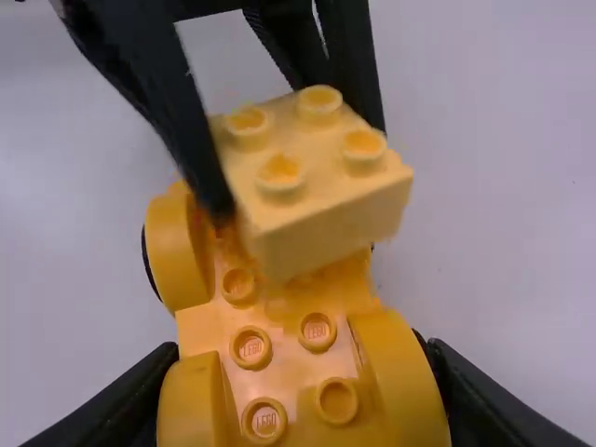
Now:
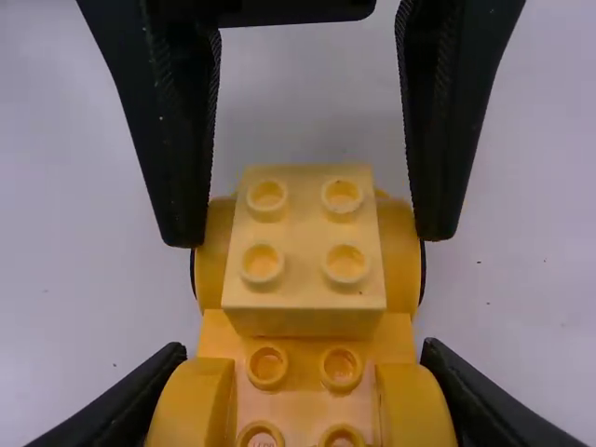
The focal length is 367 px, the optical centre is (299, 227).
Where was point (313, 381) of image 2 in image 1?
moved
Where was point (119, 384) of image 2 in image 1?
on the gripper
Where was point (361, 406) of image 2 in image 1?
moved
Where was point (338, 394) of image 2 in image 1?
moved
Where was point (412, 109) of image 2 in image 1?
moved
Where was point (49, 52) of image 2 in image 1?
out of view
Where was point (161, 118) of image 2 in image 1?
moved
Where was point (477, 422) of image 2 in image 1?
on the gripper
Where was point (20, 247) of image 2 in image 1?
out of view
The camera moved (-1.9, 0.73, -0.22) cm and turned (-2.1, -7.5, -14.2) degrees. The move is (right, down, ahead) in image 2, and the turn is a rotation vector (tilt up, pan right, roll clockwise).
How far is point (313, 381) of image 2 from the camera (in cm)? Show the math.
Match in image 1: it moved, so can't triangulate
Estimated depth ≈ 8.0 cm
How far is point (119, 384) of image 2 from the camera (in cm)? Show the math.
Match in image 1: it moves with the camera, so can't triangulate
Estimated depth ≈ 7.0 cm
